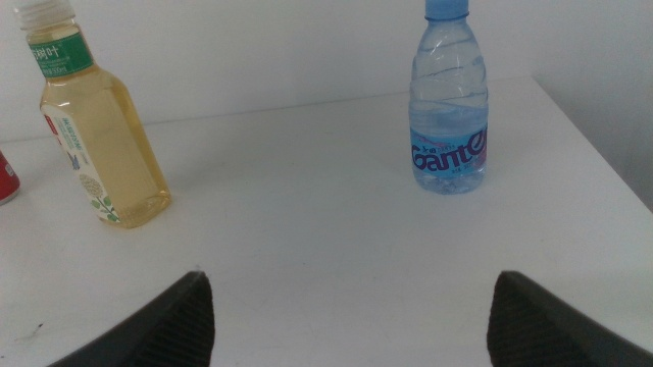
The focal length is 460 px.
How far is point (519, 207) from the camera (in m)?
0.379
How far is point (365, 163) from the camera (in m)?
0.478
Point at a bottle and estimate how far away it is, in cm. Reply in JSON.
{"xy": [87, 106], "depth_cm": 37.5}
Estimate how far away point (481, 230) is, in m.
0.362
